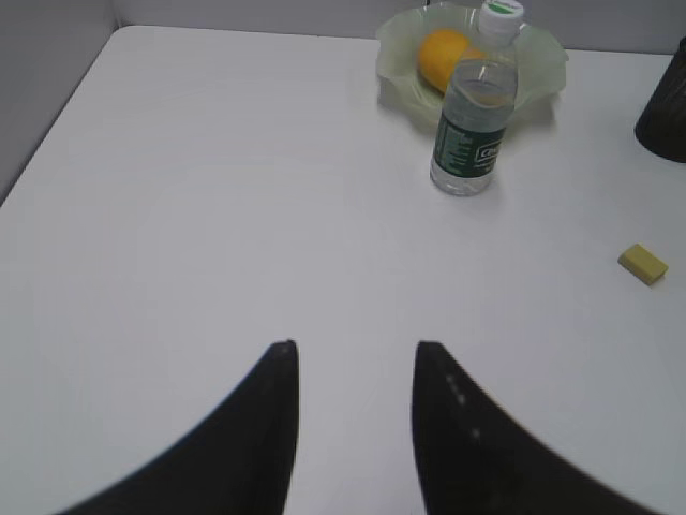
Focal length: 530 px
Once the picture is given a quarter turn to the left, is the bottle cap @ (501,16) positioned lower or higher than the yellow eraser? lower
Which direction, right or left, would a camera pan that heads toward the yellow eraser? right
If the picture stays fixed, which way must the frame move to put the bottle cap @ (501,16) in the centre, right or left? right
